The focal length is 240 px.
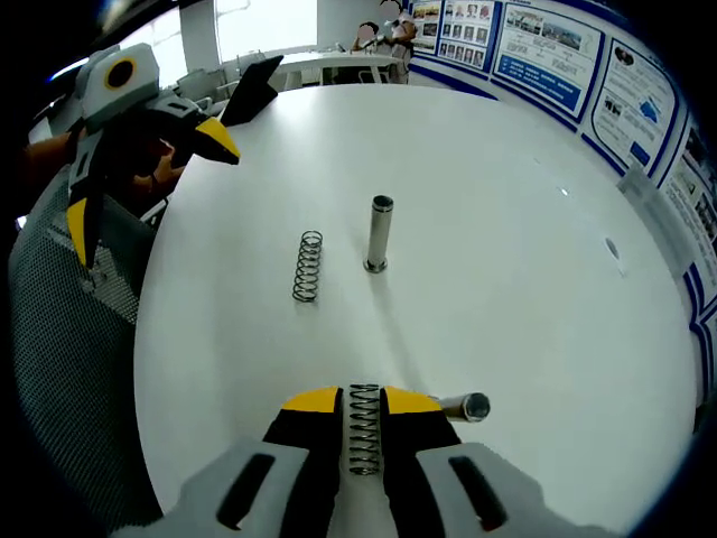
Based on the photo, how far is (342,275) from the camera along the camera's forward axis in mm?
162

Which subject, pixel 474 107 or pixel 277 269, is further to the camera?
pixel 474 107

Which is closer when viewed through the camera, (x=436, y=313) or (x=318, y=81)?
(x=436, y=313)

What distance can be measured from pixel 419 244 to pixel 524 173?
26.0 centimetres

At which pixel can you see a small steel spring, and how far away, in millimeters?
(364, 426), 110 millimeters

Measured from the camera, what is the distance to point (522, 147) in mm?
340

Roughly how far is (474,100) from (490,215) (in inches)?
24.92

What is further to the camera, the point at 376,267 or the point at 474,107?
the point at 474,107

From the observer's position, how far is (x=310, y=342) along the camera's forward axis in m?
0.136

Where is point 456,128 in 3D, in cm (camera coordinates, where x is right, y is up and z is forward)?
(16.6, 26.4, 33.7)

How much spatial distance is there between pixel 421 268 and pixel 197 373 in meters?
0.174

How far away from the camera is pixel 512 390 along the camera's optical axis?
4.71 inches

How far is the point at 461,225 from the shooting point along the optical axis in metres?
0.195

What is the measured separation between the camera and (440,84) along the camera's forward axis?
8.088 feet

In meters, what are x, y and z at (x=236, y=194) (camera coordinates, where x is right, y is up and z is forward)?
(-0.131, 0.085, 0.210)

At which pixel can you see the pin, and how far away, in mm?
(380,234), 134 mm

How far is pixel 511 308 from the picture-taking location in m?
0.152

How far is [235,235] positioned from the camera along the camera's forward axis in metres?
0.179

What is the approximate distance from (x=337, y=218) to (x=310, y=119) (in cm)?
26.0
